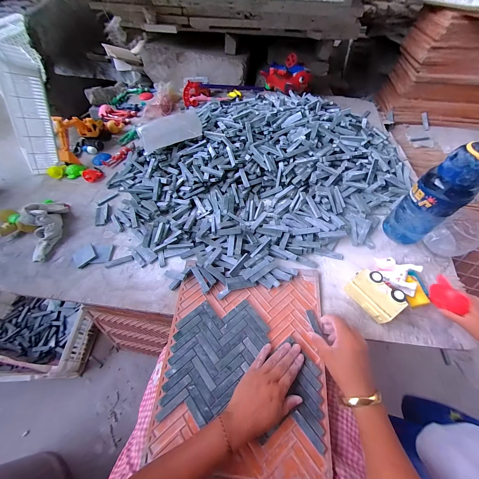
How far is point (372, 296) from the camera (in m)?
0.411
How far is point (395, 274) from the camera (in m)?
0.451
